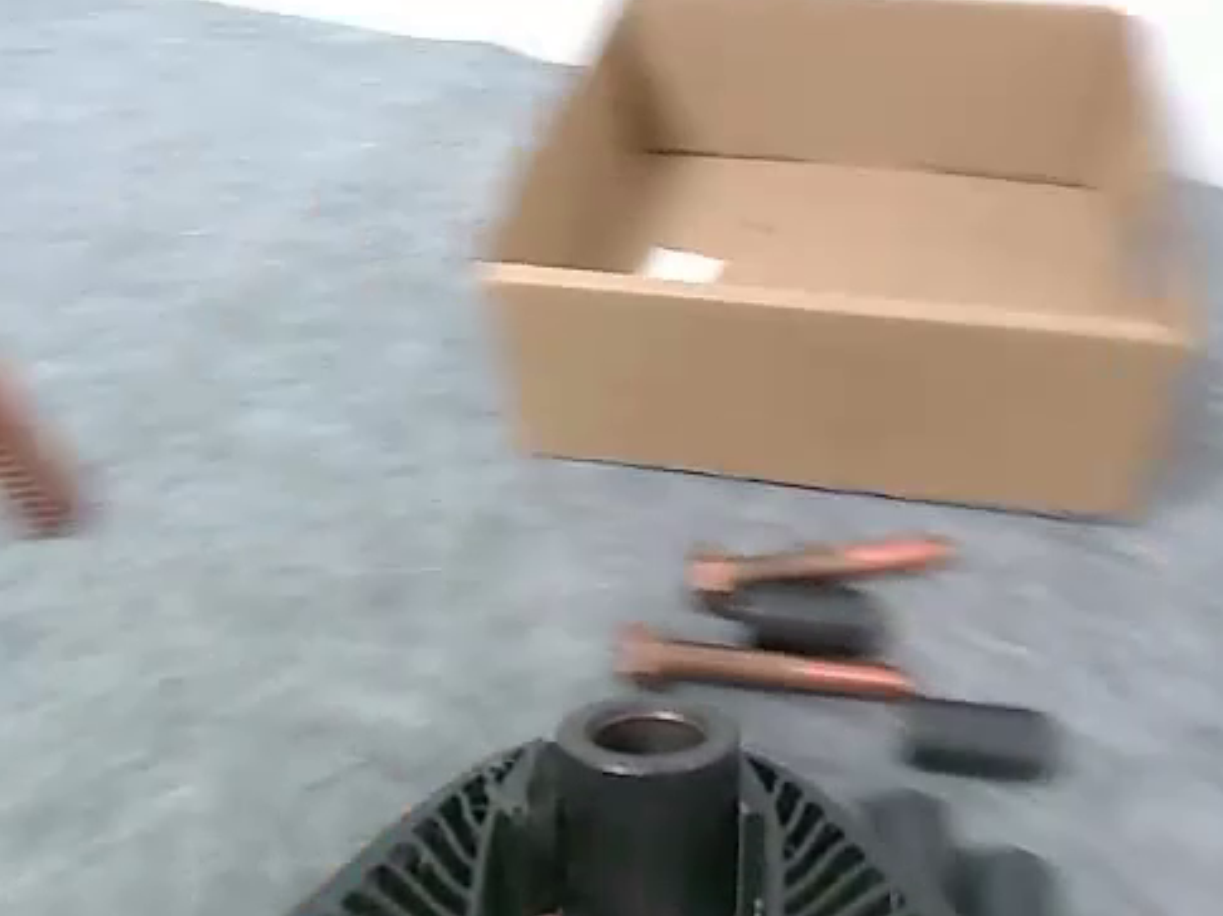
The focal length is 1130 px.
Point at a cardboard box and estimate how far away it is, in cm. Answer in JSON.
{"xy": [825, 240], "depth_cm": 42.6}
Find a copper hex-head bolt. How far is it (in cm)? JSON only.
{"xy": [719, 574], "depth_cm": 30.7}
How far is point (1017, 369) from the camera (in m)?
0.30
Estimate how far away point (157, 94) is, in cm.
51.5
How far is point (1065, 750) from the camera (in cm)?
28.9
